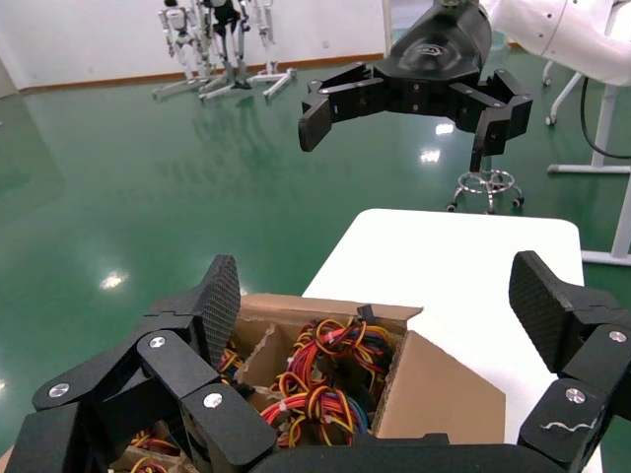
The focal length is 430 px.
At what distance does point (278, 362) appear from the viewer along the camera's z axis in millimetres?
522

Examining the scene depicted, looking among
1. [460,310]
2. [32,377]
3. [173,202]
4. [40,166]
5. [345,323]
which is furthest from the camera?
[40,166]

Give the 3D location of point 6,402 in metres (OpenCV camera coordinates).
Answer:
(-1.213, 0.656, 1.759)

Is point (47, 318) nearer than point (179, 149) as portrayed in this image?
Yes

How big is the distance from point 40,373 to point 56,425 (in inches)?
85.26

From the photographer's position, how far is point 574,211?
2216 millimetres

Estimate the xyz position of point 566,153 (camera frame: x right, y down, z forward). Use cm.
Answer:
(173.8, -57.8, 284.7)

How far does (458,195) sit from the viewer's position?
233.8 cm

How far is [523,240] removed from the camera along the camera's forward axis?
3.413ft

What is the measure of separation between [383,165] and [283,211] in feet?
2.982

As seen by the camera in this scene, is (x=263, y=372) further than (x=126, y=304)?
No

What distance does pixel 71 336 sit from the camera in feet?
6.684

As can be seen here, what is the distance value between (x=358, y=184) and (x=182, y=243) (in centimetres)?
121.2

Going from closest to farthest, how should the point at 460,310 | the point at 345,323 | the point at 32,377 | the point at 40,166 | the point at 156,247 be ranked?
the point at 345,323 → the point at 460,310 → the point at 32,377 → the point at 156,247 → the point at 40,166

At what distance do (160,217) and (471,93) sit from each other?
2.868 meters

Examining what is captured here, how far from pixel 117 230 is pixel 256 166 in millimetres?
1146

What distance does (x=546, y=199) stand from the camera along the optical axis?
233.2 centimetres

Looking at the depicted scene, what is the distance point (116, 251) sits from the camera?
261.8 cm

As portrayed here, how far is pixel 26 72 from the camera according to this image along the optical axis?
669.4 centimetres

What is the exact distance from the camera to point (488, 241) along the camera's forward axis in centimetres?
105.4

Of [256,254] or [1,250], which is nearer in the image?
[256,254]

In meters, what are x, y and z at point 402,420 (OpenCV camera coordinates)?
(0.078, 0.163, 0.373)

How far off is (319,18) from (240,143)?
115.75 inches
